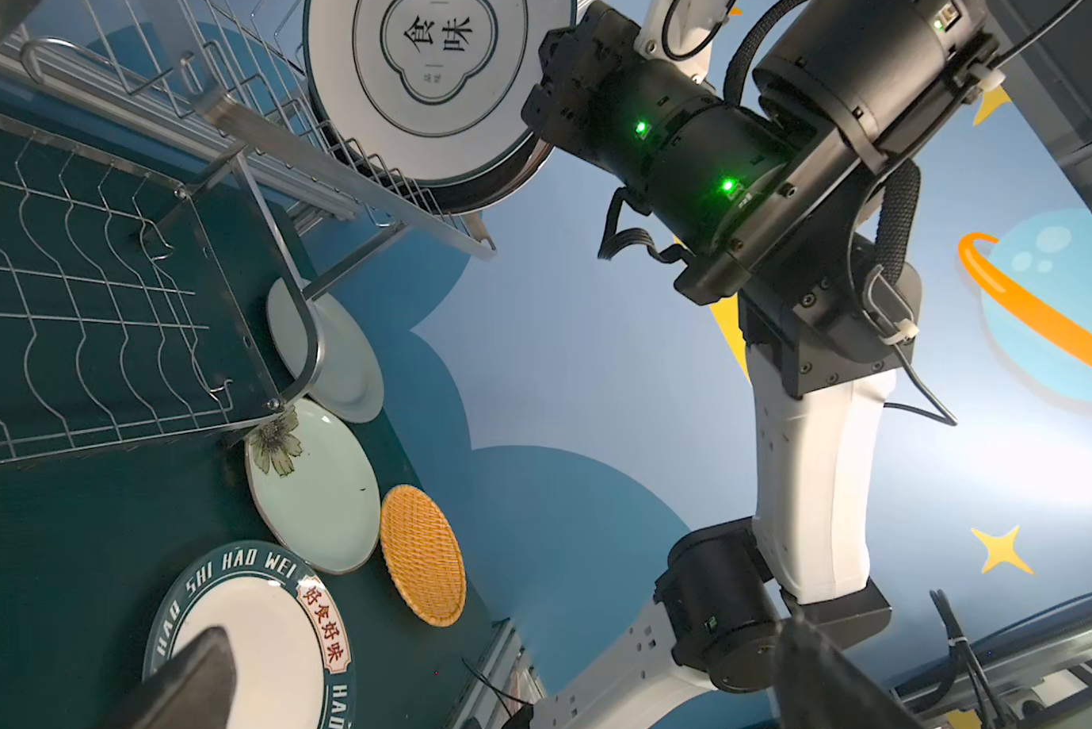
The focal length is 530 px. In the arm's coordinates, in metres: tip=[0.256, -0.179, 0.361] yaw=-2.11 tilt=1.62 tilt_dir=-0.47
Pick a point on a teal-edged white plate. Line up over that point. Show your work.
Teal-edged white plate: at (437, 18)
Where the gripper would land: below the image
Offset right in the image: about -0.136 m
Offset up in the image: about 0.351 m
Image right, in the arm's axes = (cos(yaw), sin(yaw)) = (cos(-2.11), sin(-2.11)) = (-0.513, -0.858)
Image up, in the arm's axes = (-sin(yaw), cos(yaw)) = (0.858, -0.513)
Move = offset right * image right + offset up * image up = -0.136 * (-0.513, -0.858) + 0.351 * (0.858, -0.513) = (0.371, -0.063) m
Target = tip + move = (0.256, -0.179) + (0.371, -0.063) = (0.627, -0.242) m
Distance to move = sqrt(0.371^2 + (-0.063)^2) = 0.376 m
Lined up before moving (within 0.02 m)? 0.376 >= 0.02, so no
